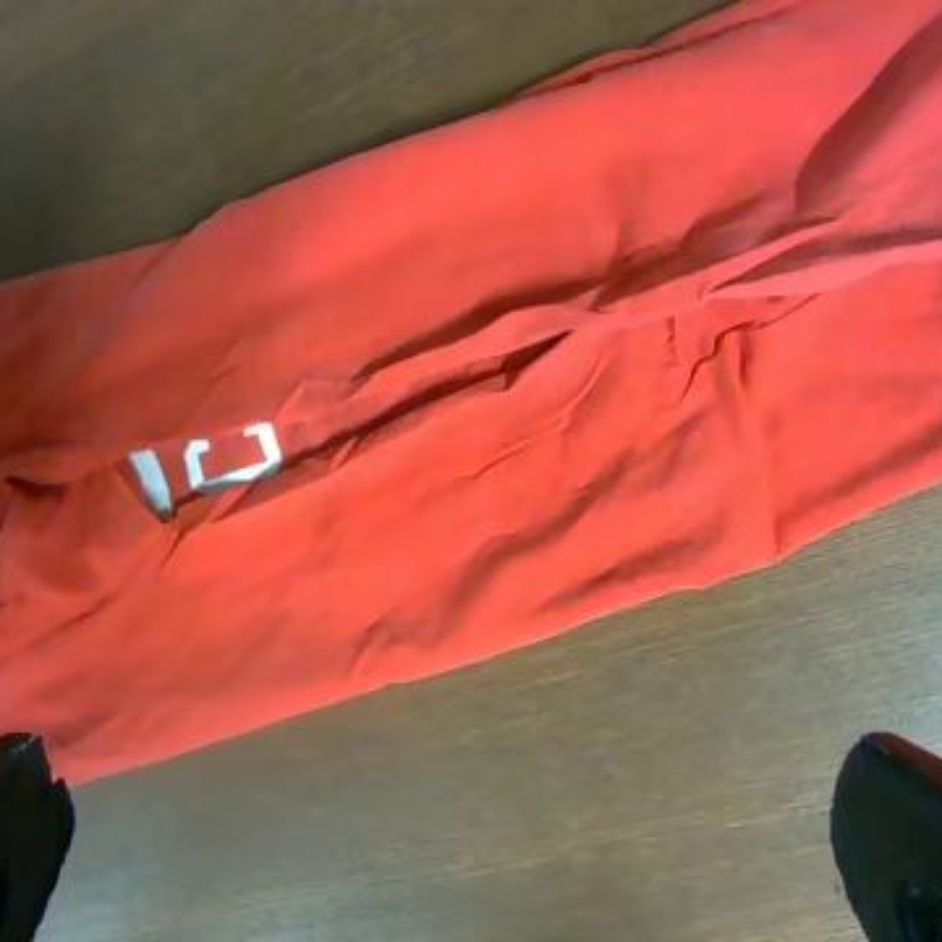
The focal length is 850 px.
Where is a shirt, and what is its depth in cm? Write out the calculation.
Position in the image: (453, 448)
Edges: (374, 150), (534, 640)
Span in the image = √((534 - 374)² + (640 - 150)²) = 515 px
True span ≈ 23.1 cm
Depth = focal length · true span / span in the image = 850 · 23.1 / 515 = 38.1 cm
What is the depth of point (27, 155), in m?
0.448
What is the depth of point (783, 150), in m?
0.340
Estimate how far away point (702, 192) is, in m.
0.348
